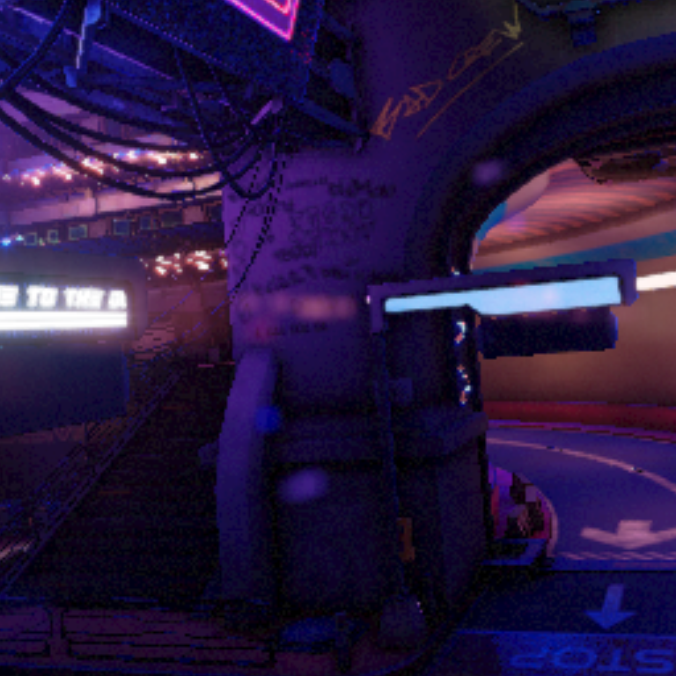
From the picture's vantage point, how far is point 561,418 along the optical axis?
171ft

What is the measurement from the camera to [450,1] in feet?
61.2

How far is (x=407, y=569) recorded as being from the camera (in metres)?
19.0

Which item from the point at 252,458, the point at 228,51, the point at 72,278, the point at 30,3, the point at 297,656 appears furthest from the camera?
the point at 252,458

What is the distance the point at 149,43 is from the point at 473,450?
1315cm

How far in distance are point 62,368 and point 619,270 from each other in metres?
10.8

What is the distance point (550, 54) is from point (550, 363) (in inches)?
1471

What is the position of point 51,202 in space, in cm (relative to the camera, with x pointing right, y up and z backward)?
(-1289, 631, -3981)

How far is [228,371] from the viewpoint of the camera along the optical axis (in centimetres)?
3096

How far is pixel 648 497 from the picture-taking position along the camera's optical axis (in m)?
29.0

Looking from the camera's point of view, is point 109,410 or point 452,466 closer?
point 109,410

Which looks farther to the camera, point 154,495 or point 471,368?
point 154,495

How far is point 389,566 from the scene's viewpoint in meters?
19.2

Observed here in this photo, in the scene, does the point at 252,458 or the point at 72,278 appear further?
the point at 252,458

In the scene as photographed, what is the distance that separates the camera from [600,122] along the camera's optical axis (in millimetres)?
19938

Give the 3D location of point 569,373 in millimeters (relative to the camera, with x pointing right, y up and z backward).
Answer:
(14672, -2178, -51898)

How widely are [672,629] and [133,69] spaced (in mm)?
15142

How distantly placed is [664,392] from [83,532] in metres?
31.7

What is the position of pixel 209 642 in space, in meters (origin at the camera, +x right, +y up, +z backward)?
(-2.62, -6.47, -18.59)

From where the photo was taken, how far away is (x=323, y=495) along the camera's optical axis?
1977 cm

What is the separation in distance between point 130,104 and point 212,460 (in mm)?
8750

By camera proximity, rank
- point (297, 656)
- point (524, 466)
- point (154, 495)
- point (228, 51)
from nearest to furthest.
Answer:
point (228, 51)
point (297, 656)
point (154, 495)
point (524, 466)

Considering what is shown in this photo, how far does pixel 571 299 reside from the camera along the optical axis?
15783 millimetres
